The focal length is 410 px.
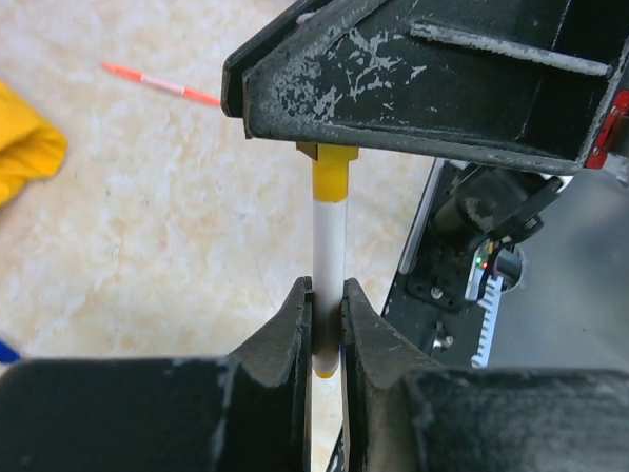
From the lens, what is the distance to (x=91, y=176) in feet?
1.357

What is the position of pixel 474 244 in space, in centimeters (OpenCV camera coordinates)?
(17.9, 1.0, 45.3)

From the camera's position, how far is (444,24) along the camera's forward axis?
82 mm

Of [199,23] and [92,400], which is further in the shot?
[199,23]

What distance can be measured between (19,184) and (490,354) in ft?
1.637

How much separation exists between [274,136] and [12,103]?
1.316ft

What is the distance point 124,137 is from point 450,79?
42.8 cm

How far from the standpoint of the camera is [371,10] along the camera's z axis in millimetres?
73

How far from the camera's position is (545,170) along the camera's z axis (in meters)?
0.094

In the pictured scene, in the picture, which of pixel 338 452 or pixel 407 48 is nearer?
pixel 407 48

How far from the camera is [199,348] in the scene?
37.7 cm

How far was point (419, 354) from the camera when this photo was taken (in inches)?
3.23

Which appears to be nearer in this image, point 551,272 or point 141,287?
point 141,287

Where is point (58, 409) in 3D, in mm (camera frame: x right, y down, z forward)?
(-21, 14, 34)

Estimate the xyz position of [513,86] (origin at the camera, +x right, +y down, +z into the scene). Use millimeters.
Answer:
(47, -35, 95)

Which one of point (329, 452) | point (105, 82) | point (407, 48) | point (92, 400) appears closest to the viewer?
point (92, 400)

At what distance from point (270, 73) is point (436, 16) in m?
0.036

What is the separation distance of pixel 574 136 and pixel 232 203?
0.380 meters

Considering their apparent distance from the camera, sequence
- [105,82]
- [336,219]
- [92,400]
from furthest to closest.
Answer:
[105,82], [336,219], [92,400]

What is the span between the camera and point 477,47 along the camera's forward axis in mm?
83

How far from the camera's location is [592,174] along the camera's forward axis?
0.626 meters

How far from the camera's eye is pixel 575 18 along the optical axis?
0.092 m

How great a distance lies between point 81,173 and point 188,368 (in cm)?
44.1
